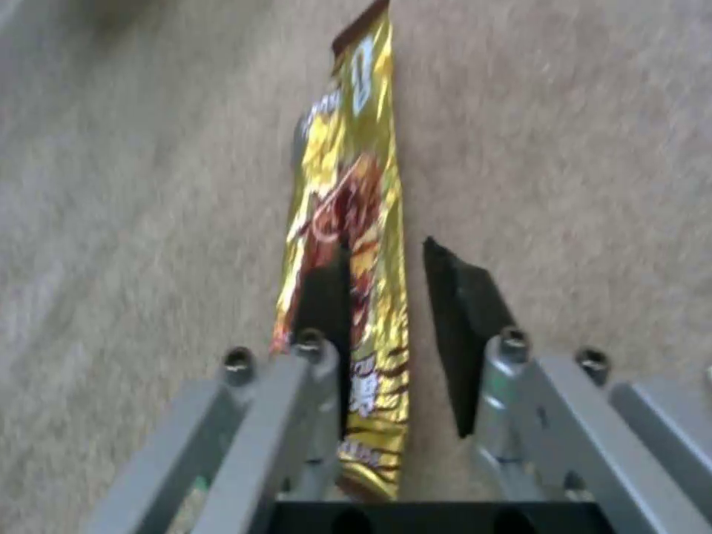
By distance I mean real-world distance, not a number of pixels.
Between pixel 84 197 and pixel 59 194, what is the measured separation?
2.4 centimetres

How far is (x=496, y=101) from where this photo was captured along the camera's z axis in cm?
20.4

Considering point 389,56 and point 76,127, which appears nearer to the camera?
point 389,56

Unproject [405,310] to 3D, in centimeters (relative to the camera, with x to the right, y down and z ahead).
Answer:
(2.1, 1.4, 16.7)

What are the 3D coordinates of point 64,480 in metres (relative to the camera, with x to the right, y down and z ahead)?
(-0.161, 0.087, 0.197)

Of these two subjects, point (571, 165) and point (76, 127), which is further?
point (76, 127)

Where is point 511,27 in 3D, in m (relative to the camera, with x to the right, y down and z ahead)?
(0.092, -0.110, 0.217)

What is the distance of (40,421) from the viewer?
0.212 m

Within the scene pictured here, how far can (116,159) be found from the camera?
10.30 inches

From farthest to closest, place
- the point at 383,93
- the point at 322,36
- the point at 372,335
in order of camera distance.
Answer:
the point at 322,36 > the point at 383,93 > the point at 372,335

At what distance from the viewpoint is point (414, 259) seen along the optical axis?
18.9cm

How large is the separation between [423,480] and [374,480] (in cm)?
3.0

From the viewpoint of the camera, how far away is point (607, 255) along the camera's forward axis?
167mm

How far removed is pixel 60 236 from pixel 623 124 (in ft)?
1.159

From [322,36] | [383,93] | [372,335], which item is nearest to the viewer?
[372,335]

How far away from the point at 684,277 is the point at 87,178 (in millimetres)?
361

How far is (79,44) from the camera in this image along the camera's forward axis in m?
0.315

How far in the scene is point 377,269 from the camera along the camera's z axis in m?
0.179

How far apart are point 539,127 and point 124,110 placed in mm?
291

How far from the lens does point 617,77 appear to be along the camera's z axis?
192 millimetres

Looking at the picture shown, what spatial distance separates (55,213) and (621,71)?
0.369 m

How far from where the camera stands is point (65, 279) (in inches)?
9.40

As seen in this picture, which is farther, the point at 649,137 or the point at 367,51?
the point at 367,51
